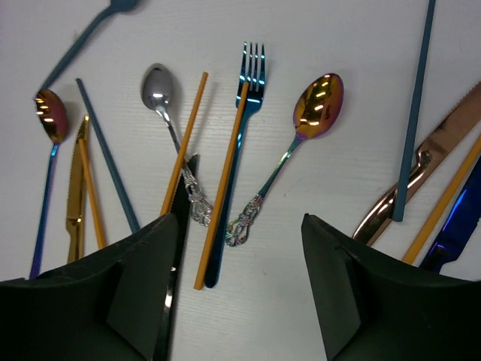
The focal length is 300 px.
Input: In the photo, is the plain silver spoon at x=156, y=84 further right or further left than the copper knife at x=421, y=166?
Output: left
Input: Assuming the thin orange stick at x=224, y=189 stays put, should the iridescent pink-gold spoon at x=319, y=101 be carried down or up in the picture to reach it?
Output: down
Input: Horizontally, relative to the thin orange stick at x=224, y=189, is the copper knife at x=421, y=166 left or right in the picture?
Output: right
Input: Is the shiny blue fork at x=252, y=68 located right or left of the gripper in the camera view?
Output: right
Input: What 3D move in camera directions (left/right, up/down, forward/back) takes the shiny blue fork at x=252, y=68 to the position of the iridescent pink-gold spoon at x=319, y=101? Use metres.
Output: 0.050 m right, 0.038 m down, 0.032 m back
